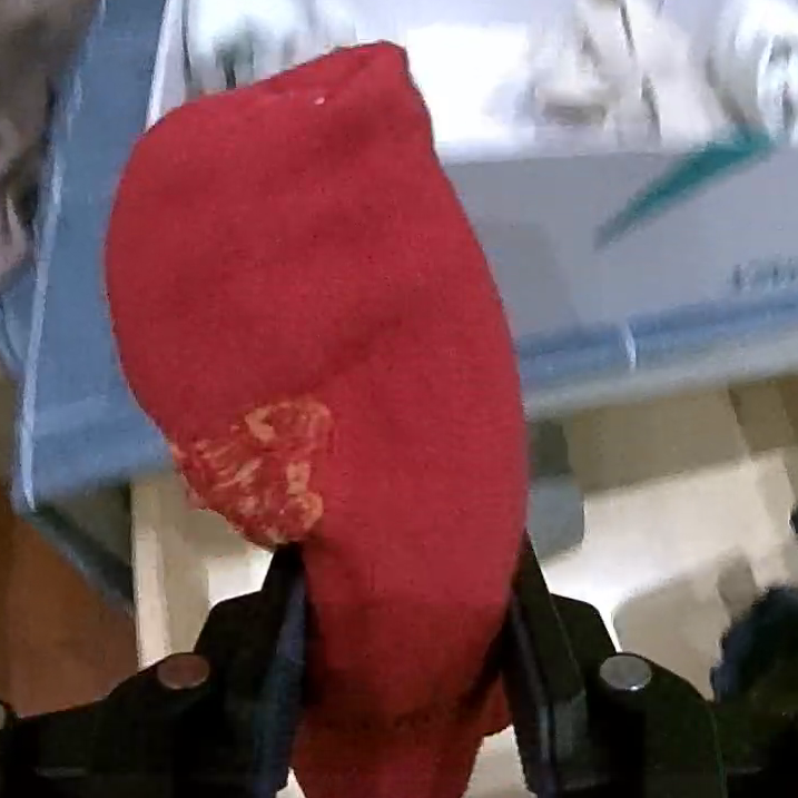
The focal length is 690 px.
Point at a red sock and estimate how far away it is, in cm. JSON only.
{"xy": [314, 370], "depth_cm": 8.7}
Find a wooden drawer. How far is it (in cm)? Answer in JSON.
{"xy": [692, 514], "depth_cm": 39.3}
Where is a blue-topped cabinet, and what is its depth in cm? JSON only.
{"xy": [748, 336], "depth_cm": 28.8}
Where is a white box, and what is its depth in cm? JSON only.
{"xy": [637, 214], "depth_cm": 21.7}
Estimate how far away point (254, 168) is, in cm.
8.0
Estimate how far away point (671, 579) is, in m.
0.37
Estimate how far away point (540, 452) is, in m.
0.38
